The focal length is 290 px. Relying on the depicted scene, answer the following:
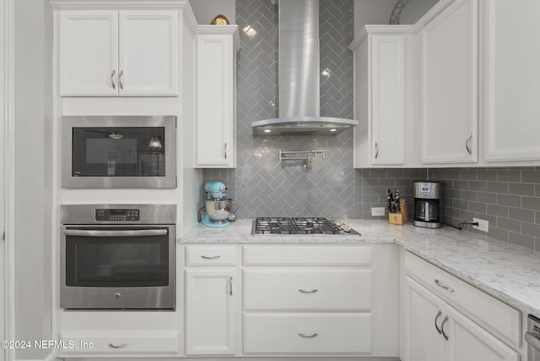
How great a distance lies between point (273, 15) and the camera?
8.57 ft

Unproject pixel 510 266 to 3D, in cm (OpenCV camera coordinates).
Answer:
(112, 40, 136)

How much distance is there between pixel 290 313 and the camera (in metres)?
1.93

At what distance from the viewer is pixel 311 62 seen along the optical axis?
2316 millimetres

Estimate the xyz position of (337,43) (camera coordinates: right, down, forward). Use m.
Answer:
(0.60, -1.23, 2.62)

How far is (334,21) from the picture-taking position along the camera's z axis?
262 centimetres

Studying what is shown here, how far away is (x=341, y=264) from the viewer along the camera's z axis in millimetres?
1928

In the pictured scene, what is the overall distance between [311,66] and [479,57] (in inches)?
43.9

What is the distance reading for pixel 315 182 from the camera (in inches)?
104

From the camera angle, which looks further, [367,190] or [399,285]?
[367,190]

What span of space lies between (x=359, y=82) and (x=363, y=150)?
0.60 metres

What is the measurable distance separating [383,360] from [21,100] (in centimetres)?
291

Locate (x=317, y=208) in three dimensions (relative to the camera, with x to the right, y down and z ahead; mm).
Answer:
(432, 252, 2637)

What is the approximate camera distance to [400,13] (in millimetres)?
2461

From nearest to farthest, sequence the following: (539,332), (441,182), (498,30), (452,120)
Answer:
(539,332), (498,30), (452,120), (441,182)

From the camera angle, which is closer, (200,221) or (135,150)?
(135,150)

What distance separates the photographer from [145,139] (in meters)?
1.91

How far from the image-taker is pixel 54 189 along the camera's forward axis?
1.91m

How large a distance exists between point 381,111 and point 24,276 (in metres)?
2.73

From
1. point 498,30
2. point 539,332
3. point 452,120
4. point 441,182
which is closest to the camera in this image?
point 539,332

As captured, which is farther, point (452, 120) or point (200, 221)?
point (200, 221)

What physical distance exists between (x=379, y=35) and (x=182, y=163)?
178 centimetres

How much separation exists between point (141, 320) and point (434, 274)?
1.81 metres
